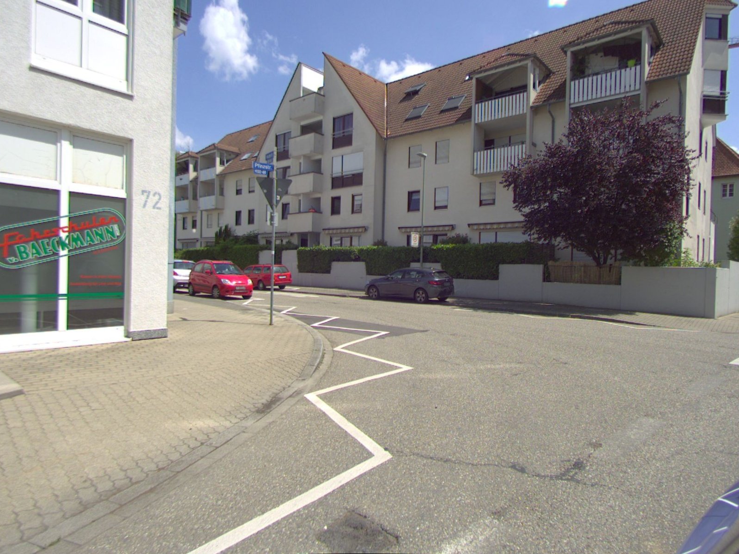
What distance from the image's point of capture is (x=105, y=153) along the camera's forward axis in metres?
7.56

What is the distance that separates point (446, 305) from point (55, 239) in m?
13.6

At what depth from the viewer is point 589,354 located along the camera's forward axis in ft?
26.6

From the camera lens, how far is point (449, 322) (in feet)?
40.2

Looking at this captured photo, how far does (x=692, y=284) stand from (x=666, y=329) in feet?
17.0

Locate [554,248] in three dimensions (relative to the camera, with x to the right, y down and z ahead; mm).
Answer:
(9203, -1364, 22875)

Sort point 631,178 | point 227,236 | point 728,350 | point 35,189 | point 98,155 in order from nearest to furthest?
point 35,189 → point 98,155 → point 728,350 → point 631,178 → point 227,236

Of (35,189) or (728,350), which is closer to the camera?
(35,189)

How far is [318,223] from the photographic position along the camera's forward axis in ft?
106

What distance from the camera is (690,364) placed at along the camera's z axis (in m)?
7.48

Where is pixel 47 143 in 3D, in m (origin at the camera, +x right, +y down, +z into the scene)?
(-4.94, -1.96, 6.95)

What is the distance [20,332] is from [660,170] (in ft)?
61.0

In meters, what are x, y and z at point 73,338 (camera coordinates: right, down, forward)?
(-4.73, 0.94, 7.29)

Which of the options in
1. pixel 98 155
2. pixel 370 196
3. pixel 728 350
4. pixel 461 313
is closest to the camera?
pixel 98 155

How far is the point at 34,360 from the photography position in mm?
6133

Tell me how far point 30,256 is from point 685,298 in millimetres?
18919

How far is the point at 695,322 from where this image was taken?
14572 millimetres

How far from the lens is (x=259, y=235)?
3707 cm

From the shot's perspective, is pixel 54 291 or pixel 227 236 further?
pixel 227 236

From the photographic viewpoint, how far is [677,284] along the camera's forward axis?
54.3ft

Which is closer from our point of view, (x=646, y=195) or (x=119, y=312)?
(x=119, y=312)

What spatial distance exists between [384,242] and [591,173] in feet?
45.5

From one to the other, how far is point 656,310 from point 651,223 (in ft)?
10.0
